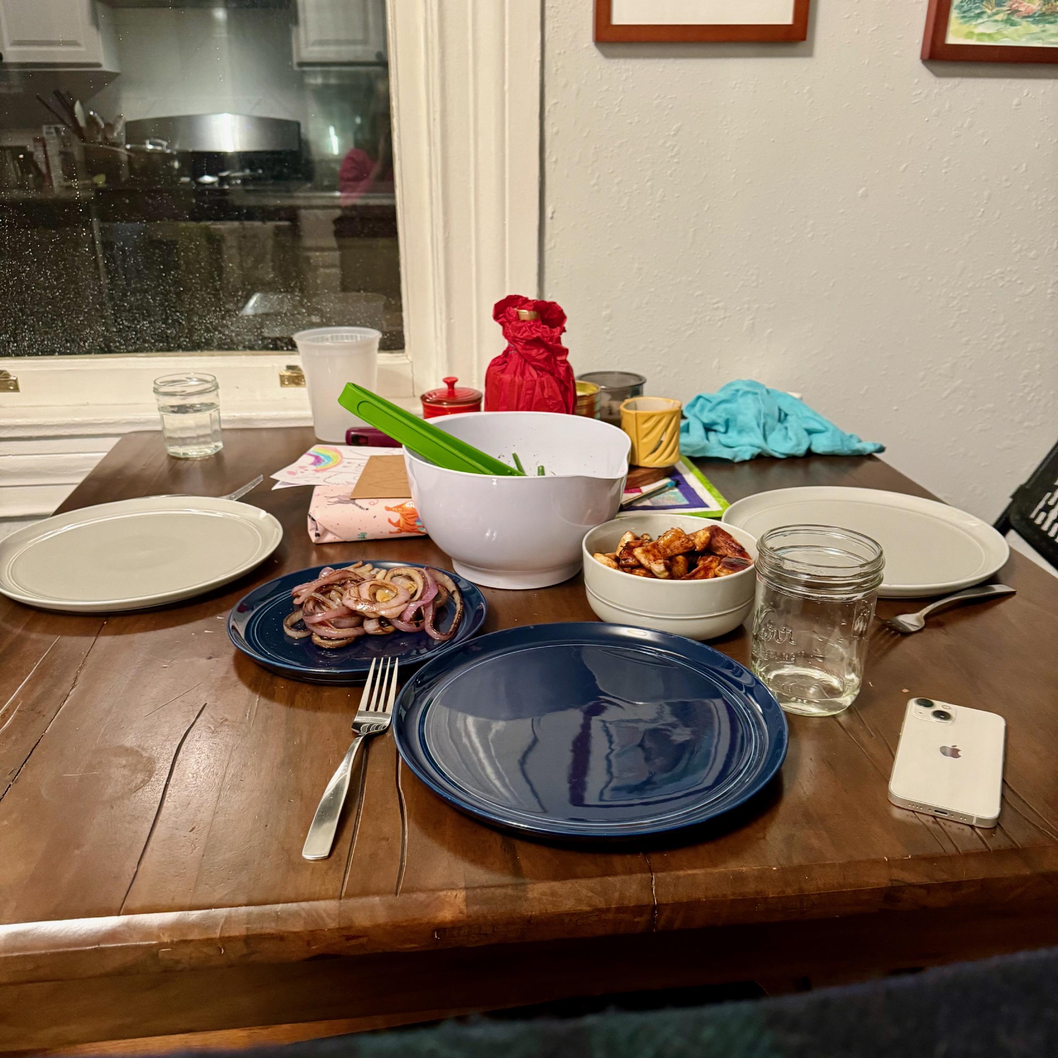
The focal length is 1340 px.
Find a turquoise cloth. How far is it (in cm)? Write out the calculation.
Position in the image: (762, 426)
Edges: (686, 418), (885, 448)
Size in pixels = √((885 − 686)² + (448 − 418)²) = 201 px
Actual size ≈ 23.9 cm
Depth = focal length × actual size ÷ size in pixels = 1340 × 23.9 ÷ 201 = 159.3 cm
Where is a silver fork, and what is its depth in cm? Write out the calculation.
Position in the image: (340, 781)
Edges: (310, 857), (393, 658)
Size in pixels = √((393 − 310)² + (857 − 658)²) = 216 px
Actual size ≈ 14.6 cm
Depth = focal length × actual size ÷ size in pixels = 1340 × 14.6 ÷ 216 = 90.6 cm
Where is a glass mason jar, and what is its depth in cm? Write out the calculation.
Position in the image: (813, 615)
Edges: (807, 714), (820, 526)
Size in pixels = √((820 − 807)² + (714 − 526)²) = 188 px
Actual size ≈ 13.9 cm
Depth = focal length × actual size ÷ size in pixels = 1340 × 13.9 ÷ 188 = 99.1 cm
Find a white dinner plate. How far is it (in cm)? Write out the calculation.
Position in the image: (895, 526)
Edges: (739, 501), (1003, 562)
Size in pixels = √((1003 − 739)² + (562 − 501)²) = 271 px
Actual size ≈ 25.5 cm
Depth = focal length × actual size ÷ size in pixels = 1340 × 25.5 ÷ 271 = 126.1 cm
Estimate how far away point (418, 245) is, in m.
1.796
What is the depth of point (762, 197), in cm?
172.6
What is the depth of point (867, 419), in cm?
188.2
